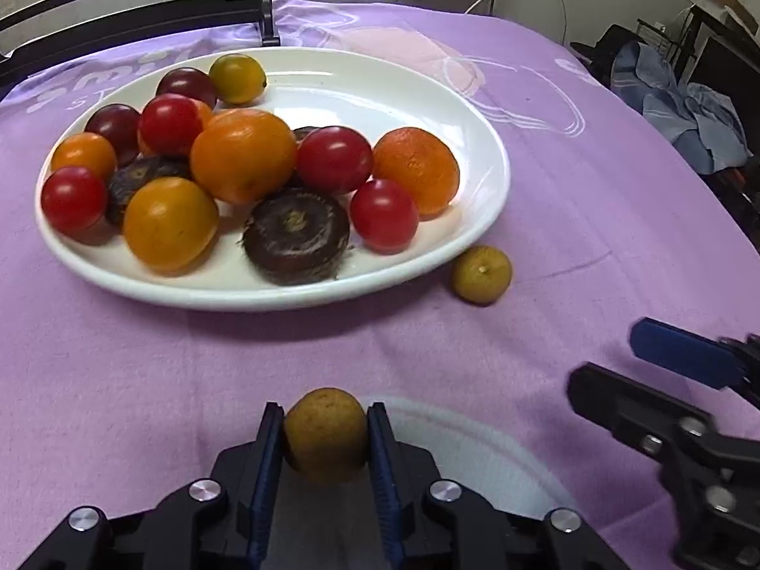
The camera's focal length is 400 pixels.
Operator: Zoomed in at the top of this image and scrolling down, which of the small yellow-brown fruit seen at (x=327, y=430) or the red tomato seen at (x=385, y=217) comes into view first?
Robot: The red tomato.
Operator: In a NumPy image array indexed as img[row, col] with row 0 at the top, is the row index of the small yellow-brown fruit seen at (x=327, y=430) smaller than that of the red tomato seen at (x=385, y=217)?
Robot: No.
